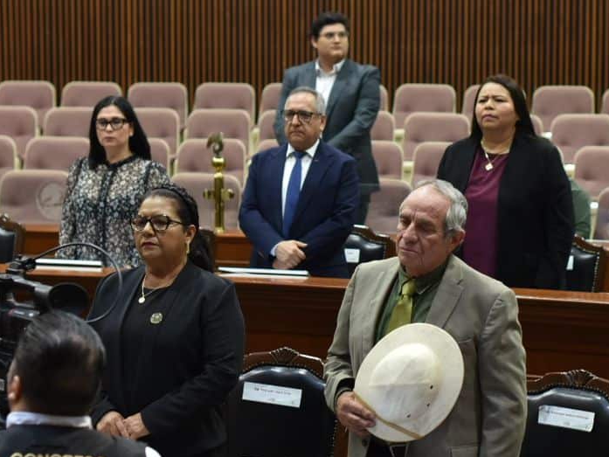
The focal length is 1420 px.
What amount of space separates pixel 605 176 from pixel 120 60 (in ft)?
13.1

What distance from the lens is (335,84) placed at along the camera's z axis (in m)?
6.27

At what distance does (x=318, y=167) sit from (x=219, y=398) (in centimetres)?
166

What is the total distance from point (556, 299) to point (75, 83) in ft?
18.9

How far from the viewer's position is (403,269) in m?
3.09

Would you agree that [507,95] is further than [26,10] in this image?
No

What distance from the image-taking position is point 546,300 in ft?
13.4

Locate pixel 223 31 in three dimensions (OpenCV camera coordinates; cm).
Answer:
(-54, -133, 963)

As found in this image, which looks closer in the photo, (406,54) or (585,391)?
(585,391)

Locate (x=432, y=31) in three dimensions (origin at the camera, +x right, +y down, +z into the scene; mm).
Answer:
(849, -1301, 9351)

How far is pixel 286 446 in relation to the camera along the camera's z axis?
136 inches

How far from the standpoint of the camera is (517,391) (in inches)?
116

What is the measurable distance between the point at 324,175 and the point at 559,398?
1.66 m

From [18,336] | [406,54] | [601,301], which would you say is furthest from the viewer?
[406,54]

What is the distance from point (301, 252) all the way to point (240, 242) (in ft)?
5.49

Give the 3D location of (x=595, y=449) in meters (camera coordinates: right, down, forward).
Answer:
(0.66, 0.50, 3.16)

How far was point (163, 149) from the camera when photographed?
778cm

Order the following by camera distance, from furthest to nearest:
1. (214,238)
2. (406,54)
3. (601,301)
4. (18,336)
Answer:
(406,54), (214,238), (601,301), (18,336)

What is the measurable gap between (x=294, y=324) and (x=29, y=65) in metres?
5.91

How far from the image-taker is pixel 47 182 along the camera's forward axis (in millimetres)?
6940

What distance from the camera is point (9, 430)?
2.22 meters

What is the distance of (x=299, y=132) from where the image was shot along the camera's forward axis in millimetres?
4751

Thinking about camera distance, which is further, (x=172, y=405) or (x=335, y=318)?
(x=335, y=318)
